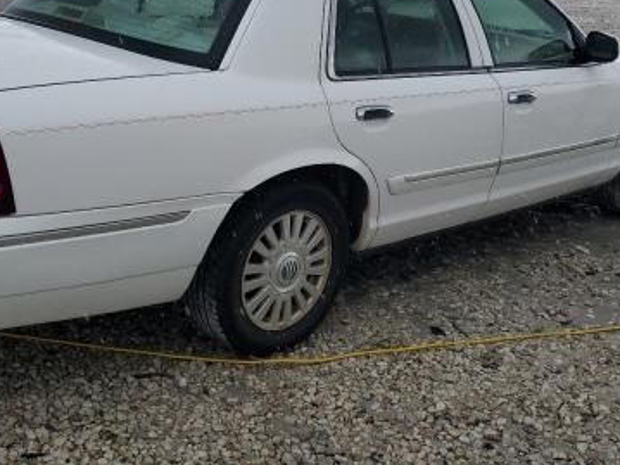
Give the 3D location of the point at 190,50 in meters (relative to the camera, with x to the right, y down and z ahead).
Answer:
(-0.42, -0.63, 3.16)

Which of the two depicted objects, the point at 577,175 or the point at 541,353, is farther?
the point at 577,175

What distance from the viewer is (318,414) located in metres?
3.22

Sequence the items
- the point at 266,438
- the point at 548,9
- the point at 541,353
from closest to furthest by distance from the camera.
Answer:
the point at 266,438 < the point at 541,353 < the point at 548,9

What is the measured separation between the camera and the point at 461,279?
450 centimetres

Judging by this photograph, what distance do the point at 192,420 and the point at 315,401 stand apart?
1.49 ft

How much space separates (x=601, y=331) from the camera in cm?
409

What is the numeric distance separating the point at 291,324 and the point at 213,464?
0.81 m

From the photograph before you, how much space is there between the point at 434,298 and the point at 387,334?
484 mm

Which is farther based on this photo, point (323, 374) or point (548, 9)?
point (548, 9)

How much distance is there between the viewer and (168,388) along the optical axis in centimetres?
328

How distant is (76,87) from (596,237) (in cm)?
349

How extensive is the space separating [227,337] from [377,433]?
0.63m

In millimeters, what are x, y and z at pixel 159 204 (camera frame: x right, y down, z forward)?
(-476, -87, 2897)

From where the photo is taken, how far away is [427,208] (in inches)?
155

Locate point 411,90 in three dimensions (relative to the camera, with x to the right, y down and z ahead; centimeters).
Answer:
(41, -57, 369)

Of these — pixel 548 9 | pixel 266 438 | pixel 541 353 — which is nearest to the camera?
pixel 266 438

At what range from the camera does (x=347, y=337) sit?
3.79 m

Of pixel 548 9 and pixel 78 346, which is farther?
pixel 548 9

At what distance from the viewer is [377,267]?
4.54 metres

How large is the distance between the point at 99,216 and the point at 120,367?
81 cm

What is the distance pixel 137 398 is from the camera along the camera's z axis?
319cm

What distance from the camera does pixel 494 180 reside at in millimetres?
4234
